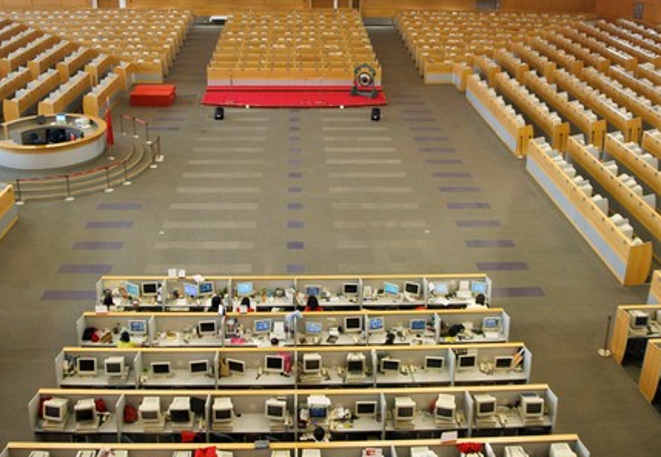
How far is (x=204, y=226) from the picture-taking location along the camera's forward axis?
58.9 ft

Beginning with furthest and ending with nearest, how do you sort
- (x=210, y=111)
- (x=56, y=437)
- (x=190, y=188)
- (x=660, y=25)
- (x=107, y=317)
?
1. (x=660, y=25)
2. (x=210, y=111)
3. (x=190, y=188)
4. (x=107, y=317)
5. (x=56, y=437)

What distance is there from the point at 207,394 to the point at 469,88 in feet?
64.9

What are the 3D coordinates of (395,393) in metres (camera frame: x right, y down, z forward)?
(0.91, 2.32, 11.13)

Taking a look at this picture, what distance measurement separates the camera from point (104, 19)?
117 feet

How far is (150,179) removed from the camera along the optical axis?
20702 millimetres

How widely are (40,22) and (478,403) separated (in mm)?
30243

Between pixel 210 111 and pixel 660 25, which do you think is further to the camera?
pixel 660 25

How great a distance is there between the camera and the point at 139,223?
1807cm

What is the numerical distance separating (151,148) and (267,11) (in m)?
18.0

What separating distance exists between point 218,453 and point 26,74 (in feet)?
68.9

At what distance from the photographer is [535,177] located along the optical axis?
21021mm

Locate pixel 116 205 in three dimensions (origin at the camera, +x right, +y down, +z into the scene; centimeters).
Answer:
(-520, -56, 1908)

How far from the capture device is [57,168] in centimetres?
2072

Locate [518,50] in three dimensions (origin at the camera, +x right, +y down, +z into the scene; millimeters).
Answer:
(7539, -7173, 31592)

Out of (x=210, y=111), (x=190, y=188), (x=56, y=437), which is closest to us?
(x=56, y=437)

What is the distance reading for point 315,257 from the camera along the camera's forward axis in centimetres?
1656

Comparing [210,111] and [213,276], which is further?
[210,111]

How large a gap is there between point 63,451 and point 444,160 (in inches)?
587

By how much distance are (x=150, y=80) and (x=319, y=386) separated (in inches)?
812

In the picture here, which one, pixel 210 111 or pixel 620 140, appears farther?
pixel 210 111

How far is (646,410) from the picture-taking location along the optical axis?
12219 millimetres

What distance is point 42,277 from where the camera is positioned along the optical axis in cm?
1570
